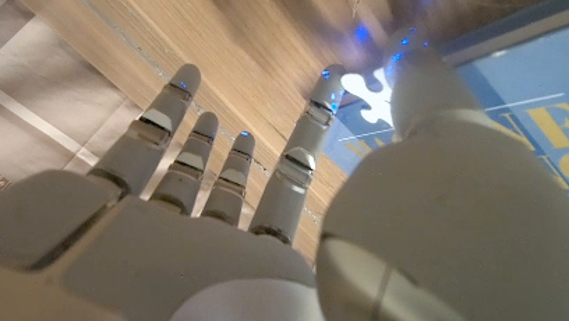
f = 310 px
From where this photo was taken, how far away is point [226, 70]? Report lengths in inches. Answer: The depth is 10.2 in.
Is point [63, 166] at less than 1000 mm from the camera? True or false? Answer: True.
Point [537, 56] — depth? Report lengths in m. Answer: Approximately 0.100 m.
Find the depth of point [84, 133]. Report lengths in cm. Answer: It's roughly 53.3 cm from the lens.
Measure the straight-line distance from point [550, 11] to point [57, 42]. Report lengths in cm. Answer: Somewhere around 64.0 cm.
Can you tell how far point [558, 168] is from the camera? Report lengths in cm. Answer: Somewhere near 13.0 cm.
